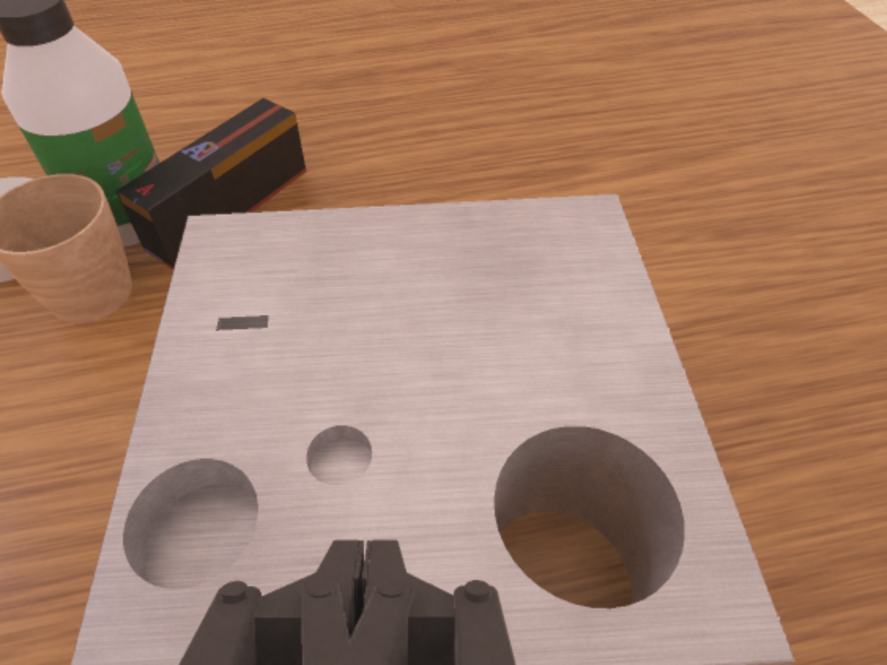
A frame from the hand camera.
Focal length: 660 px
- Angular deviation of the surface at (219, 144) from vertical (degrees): 90
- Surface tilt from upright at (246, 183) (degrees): 0
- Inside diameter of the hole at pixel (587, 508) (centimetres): 5.4
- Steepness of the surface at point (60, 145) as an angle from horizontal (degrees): 90
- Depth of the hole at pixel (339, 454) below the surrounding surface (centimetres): 0.8
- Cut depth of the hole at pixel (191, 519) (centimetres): 1.8
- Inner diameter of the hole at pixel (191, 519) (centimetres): 3.9
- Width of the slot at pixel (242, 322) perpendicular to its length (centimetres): 0.6
